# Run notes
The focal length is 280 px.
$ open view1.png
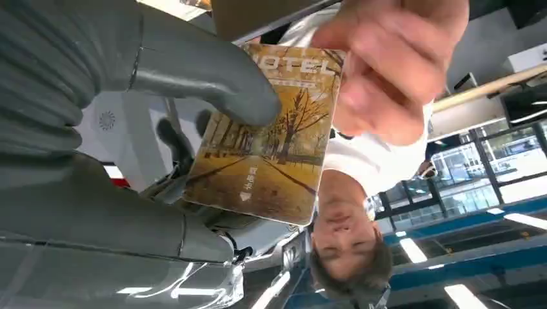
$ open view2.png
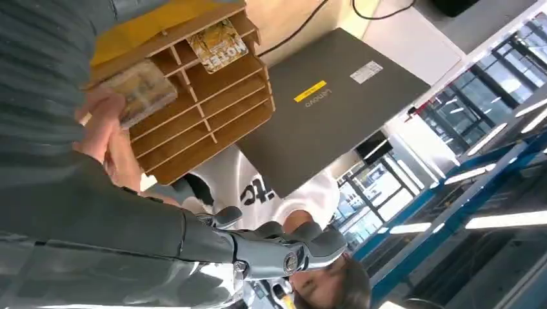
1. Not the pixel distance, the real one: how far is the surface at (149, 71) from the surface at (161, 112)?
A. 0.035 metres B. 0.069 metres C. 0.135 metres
B. 0.069 metres
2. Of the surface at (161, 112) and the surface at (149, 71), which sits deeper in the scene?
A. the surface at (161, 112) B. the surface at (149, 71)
A. the surface at (161, 112)
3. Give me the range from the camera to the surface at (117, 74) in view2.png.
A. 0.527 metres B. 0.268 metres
B. 0.268 metres
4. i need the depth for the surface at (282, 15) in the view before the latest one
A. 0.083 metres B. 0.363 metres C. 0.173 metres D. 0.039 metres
C. 0.173 metres
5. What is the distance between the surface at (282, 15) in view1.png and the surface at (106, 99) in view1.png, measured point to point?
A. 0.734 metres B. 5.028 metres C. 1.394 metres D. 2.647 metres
C. 1.394 metres
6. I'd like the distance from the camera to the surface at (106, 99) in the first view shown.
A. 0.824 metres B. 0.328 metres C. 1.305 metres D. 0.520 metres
C. 1.305 metres
